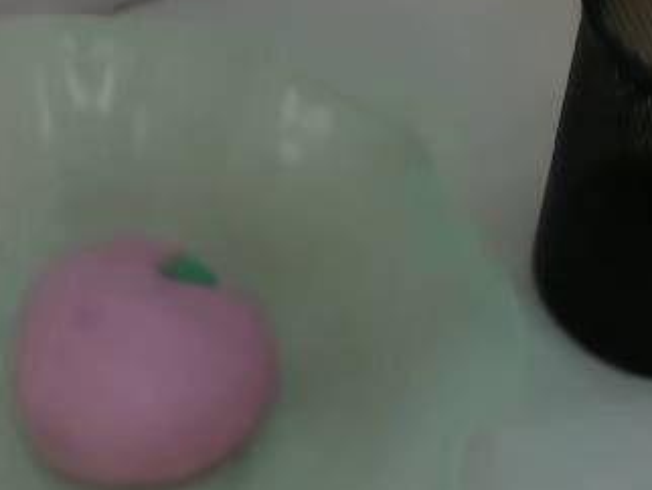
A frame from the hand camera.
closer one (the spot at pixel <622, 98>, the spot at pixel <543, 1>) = The spot at pixel <622, 98>.
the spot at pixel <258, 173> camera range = 34.7 centimetres.
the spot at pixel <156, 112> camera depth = 35.0 centimetres.
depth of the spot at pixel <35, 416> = 29.8 centimetres.
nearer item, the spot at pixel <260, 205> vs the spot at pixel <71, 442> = The spot at pixel <71, 442>.
